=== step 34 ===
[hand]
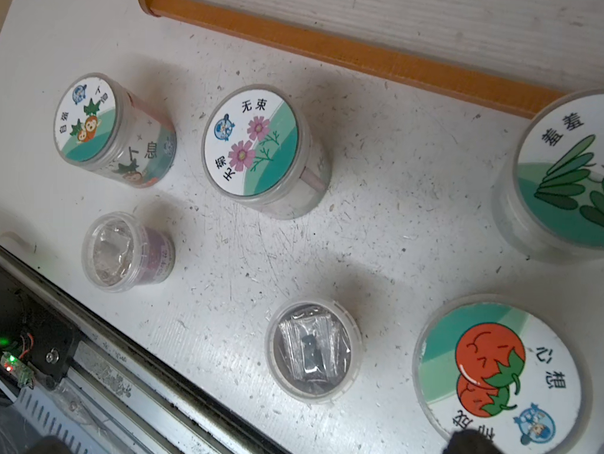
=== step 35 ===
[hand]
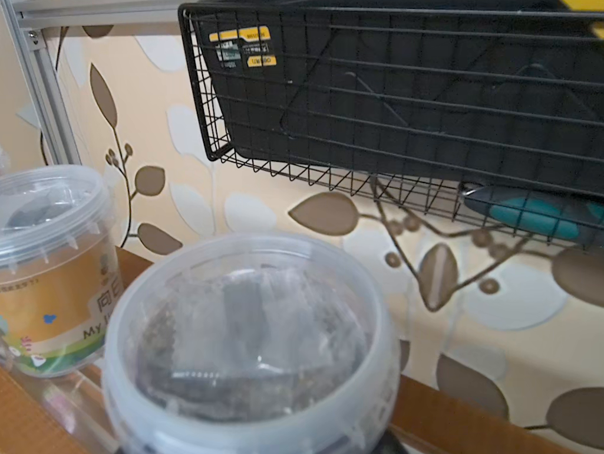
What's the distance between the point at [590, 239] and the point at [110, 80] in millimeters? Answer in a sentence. A straight line from the point at [590, 239] to the point at [110, 80] would be 547 millimeters long.
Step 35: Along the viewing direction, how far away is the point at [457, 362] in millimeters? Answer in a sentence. The photo places the point at [457, 362] at a depth of 439 millimeters.
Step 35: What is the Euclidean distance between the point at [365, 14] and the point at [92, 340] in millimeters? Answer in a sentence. A string stretched from the point at [365, 14] to the point at [92, 340] would measure 171 millimeters.
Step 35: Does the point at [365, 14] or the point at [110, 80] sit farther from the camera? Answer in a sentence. In terms of distance to the camera, between the point at [365, 14] and the point at [110, 80] the larger belongs to the point at [110, 80].
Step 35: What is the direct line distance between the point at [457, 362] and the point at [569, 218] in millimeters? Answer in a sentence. The segment joining the point at [457, 362] and the point at [569, 218] has a length of 297 millimeters.
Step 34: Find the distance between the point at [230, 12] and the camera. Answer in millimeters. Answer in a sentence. The point at [230, 12] has a depth from the camera of 403 millimeters.
